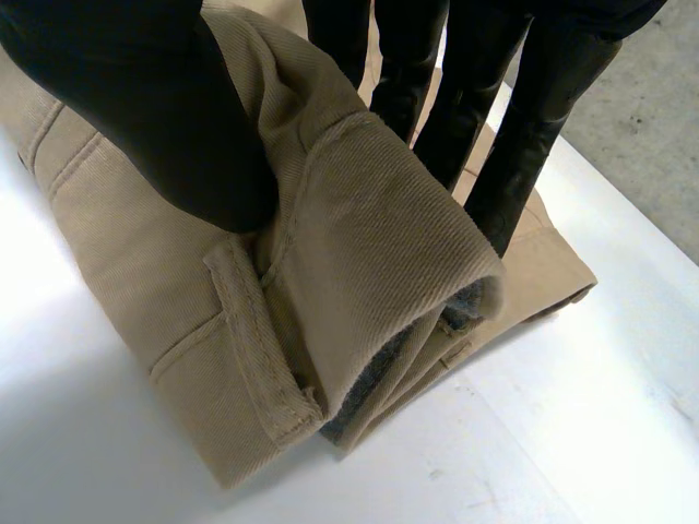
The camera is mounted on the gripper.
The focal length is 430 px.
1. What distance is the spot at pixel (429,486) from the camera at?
Estimated at 6.1in.
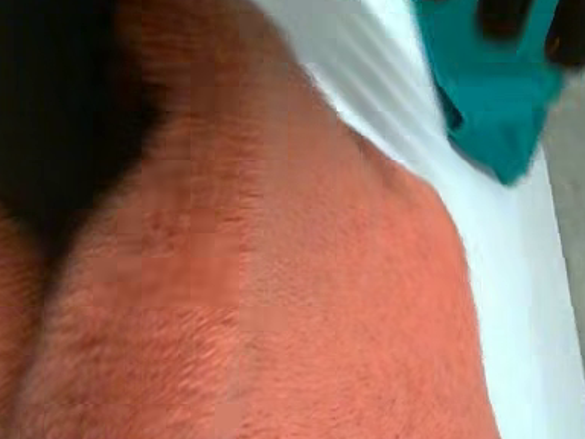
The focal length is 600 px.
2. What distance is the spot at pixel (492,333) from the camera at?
Estimated at 16.1in.
